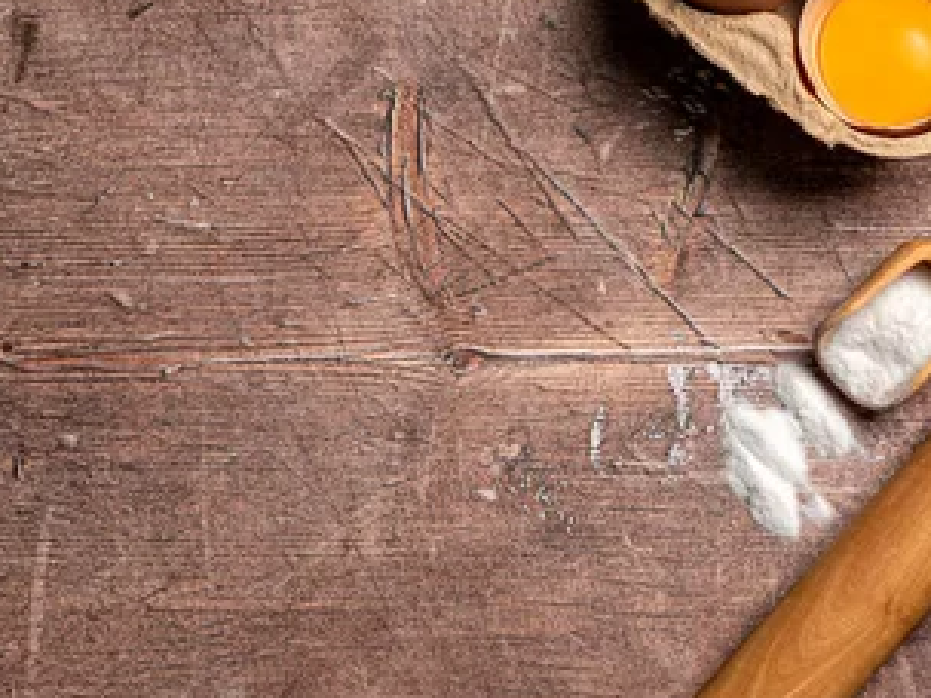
Query: what depth is the wooden rolling pin at (874, 586) at
Report lengths in inches. No need to be exact. Say it as you would aloud.
Result: Twenty-six inches.
Query: Give me the range from the camera to the baking soda pile at (782, 448). Report lengths in inches. No need to be exact. Say it as you would aloud.
Result: Twenty-seven inches.
Query: How distant is the spot at pixel (286, 454) from the wooden rolling pin at (874, 586)? Report lengths in inches. No need to be exact. Say it as you would aloud.
Result: Six inches.
Query: How long would a straight line from the baking soda pile at (782, 448) to the spot at pixel (10, 638) be? Report lengths in inches. No need to be exact. Say it as you would aloud.
Result: Eight inches.
Query: The spot at pixel (304, 515) — depth? Report lengths in inches. No need to be exact. Say it as you would aloud.
Result: Twenty-eight inches.
